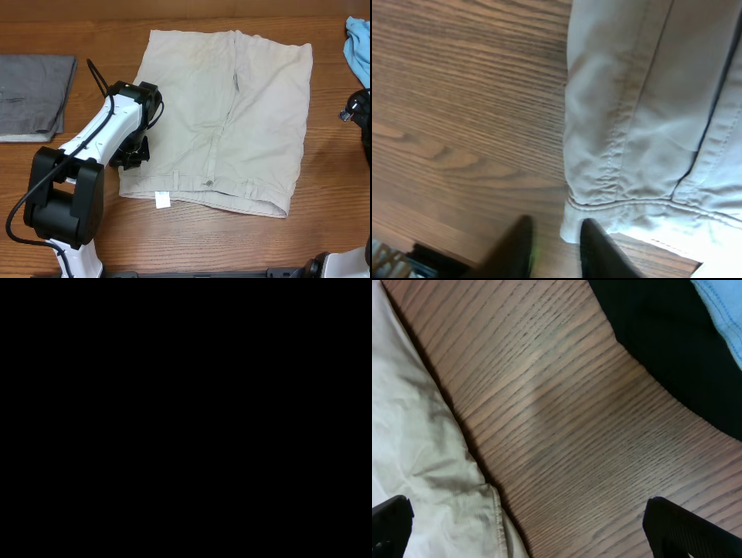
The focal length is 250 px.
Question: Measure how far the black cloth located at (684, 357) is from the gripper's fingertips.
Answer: 163 millimetres

